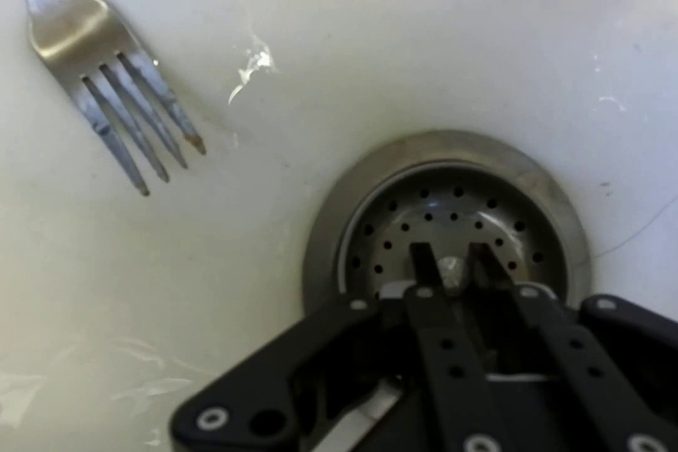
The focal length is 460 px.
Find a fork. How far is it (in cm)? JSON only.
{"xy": [94, 53], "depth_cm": 14.3}
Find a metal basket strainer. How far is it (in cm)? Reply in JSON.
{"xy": [439, 233], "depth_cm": 17.1}
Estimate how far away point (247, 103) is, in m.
0.154
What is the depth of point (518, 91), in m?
0.172
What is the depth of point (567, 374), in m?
0.088
